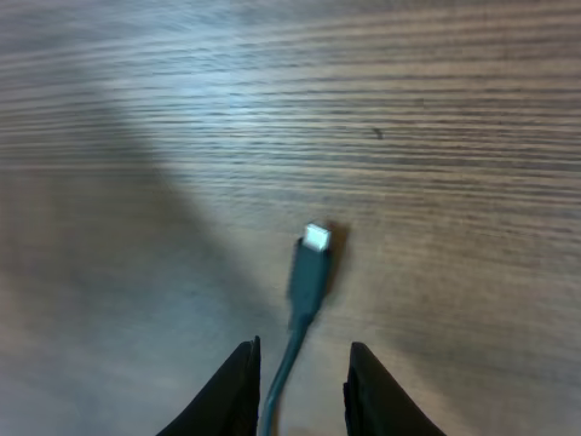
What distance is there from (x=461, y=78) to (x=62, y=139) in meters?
0.15

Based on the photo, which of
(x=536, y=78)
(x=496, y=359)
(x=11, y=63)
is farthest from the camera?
(x=11, y=63)

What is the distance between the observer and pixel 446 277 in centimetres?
11.5

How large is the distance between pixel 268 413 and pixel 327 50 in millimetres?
133

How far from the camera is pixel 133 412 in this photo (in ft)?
0.61

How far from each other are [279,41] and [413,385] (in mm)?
117

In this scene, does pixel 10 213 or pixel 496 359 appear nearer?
pixel 496 359

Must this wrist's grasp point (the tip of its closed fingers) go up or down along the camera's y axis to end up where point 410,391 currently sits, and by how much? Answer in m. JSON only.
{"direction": "down", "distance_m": 0.023}

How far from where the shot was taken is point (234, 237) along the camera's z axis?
14.0 cm

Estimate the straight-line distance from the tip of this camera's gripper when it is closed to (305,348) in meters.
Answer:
0.05

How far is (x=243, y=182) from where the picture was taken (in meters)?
0.13

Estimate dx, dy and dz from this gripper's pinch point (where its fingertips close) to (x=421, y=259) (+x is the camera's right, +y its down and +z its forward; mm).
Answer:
(36, -22, 22)

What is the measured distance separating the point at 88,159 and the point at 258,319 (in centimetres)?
9.2

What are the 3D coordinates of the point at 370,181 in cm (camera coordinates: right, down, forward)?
(2.4, -1.1, 11.7)

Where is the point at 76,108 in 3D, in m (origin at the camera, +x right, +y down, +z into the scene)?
(-0.083, -0.043, 0.154)

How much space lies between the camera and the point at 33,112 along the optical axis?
6.45 inches

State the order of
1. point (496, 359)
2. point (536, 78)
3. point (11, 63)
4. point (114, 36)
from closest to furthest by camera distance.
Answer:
point (536, 78)
point (496, 359)
point (114, 36)
point (11, 63)

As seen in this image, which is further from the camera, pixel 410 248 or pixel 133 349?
pixel 133 349

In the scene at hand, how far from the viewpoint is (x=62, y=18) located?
146 millimetres

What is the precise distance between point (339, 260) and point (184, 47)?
86 millimetres

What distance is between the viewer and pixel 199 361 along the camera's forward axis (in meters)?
0.16

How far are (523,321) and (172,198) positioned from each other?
0.401ft

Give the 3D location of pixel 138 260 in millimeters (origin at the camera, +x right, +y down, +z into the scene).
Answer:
(-61, 17, 161)

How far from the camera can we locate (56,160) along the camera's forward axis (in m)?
0.17

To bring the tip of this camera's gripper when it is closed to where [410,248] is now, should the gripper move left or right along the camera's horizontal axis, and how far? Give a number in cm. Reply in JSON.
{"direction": "right", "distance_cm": 3.3}

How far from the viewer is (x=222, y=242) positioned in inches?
5.62

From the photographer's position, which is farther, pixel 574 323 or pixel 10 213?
pixel 10 213
